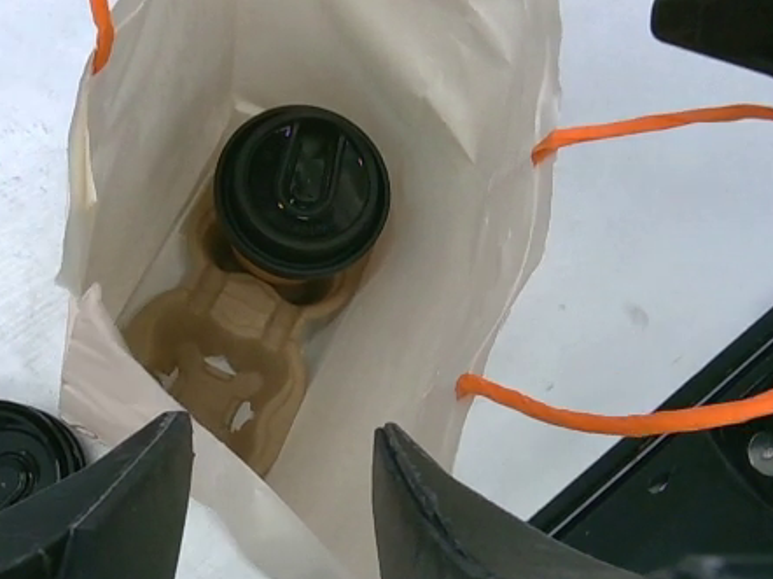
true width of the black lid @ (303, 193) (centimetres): 8.6
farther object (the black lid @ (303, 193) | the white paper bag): black lid
